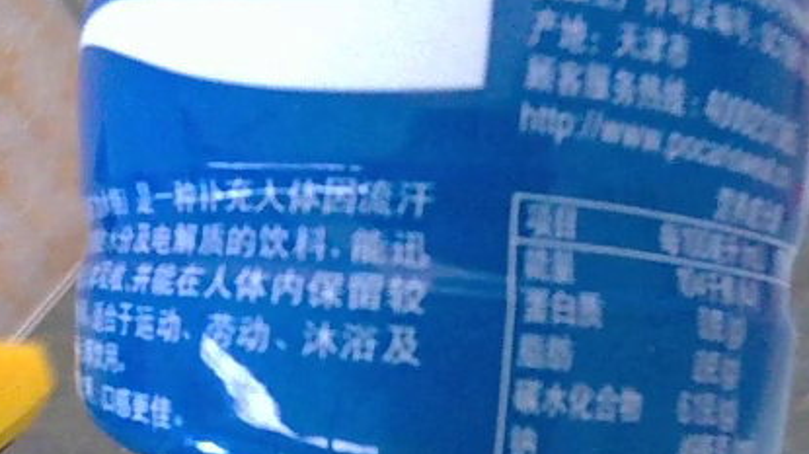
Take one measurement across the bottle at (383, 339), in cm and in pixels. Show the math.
True size ≈ 7.3 cm
Opposite edges: (78, 339), (790, 339)
Size in the image = 790 - 78 = 712 px
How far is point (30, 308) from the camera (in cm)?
81.3
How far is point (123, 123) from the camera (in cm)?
7.1
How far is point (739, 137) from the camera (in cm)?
6.9
